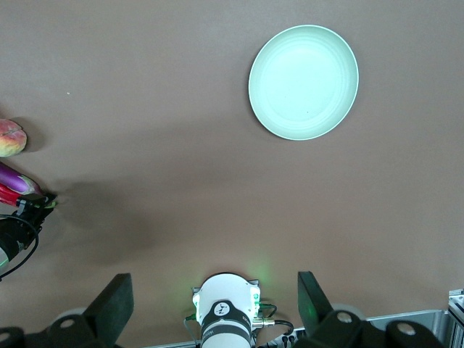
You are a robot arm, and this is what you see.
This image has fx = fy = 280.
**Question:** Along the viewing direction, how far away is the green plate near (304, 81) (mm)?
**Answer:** About 576 mm from the camera.

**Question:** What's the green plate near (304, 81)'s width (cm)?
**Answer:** Close to 22.3 cm.

